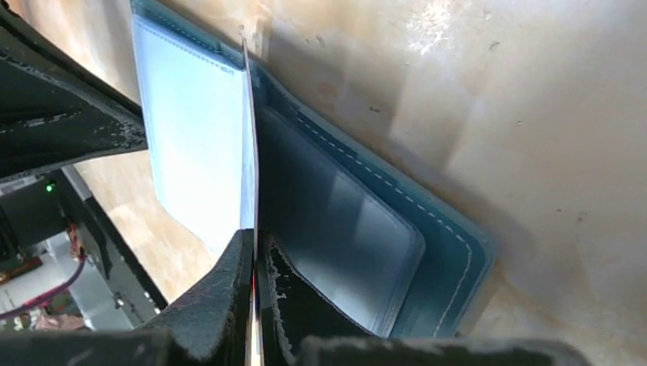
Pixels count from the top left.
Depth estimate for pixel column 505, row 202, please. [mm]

Its depth is about 101 millimeters.

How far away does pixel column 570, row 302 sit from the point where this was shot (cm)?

9.9 centimeters from the camera.

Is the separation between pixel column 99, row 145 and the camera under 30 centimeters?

Yes

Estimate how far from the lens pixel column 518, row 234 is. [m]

Depth: 0.101 meters.

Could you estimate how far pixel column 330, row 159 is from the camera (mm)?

I'd say 129 millimeters.

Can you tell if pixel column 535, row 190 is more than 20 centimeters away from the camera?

No

